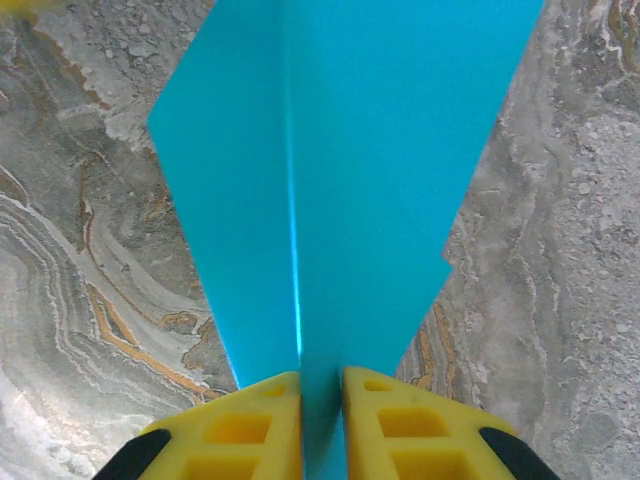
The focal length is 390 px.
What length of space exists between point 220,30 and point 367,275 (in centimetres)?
8.9

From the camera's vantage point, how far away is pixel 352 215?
0.379 ft

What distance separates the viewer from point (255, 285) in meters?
0.111

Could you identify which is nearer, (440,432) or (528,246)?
(440,432)

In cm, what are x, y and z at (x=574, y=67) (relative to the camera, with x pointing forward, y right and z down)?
(13.2, 8.6, -5.9)

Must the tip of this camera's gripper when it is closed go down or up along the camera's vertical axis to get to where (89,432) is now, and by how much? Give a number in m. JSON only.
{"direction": "down", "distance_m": 0.018}

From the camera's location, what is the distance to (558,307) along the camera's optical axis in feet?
0.399

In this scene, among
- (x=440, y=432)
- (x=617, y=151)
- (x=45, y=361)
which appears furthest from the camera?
(x=617, y=151)

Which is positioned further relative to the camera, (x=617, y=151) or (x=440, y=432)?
(x=617, y=151)

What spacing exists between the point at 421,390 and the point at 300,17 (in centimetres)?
11.4

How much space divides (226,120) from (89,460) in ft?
0.340

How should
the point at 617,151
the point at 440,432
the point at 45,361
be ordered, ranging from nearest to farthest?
the point at 440,432 → the point at 45,361 → the point at 617,151

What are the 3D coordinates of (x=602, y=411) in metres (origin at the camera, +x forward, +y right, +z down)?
(0.119, 0.086, 0.053)

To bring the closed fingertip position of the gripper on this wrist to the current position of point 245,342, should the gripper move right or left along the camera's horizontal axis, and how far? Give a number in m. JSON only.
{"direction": "left", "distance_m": 0.022}

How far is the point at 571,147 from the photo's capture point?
12.8 centimetres

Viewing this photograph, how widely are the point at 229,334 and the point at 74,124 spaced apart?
0.258 ft

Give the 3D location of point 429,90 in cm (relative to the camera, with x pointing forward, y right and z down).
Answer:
(12.3, 3.4, -4.7)

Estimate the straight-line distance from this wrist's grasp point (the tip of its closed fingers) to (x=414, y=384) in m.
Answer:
0.035

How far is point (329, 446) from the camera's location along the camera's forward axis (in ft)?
0.316

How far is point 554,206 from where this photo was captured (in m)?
0.125

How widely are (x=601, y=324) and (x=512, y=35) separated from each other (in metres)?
0.099

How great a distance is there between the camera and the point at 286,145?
0.386ft

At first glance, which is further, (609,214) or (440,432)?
(609,214)

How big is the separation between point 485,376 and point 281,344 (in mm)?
62

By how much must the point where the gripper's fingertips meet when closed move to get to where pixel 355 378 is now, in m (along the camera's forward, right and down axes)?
(-0.010, 0.006, -0.006)

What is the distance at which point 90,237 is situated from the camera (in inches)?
4.46

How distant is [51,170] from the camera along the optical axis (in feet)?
0.376
